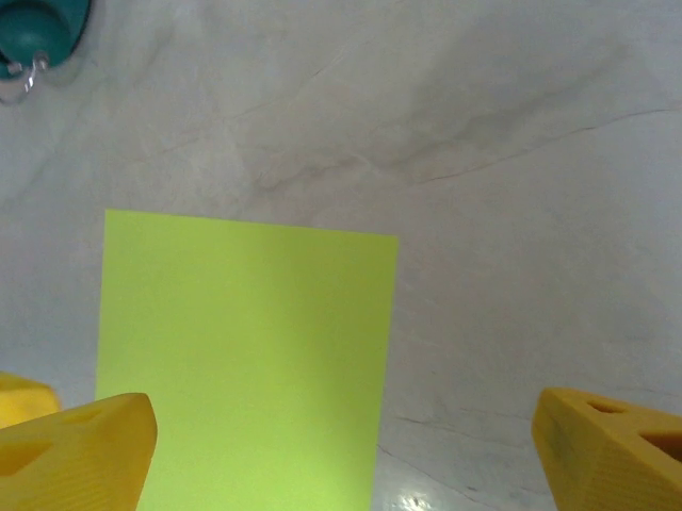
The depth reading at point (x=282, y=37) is twenty centimetres.
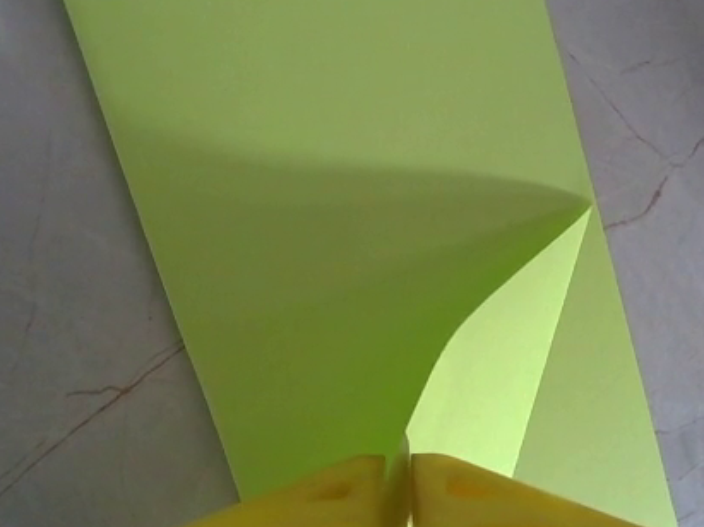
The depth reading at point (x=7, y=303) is nine centimetres.
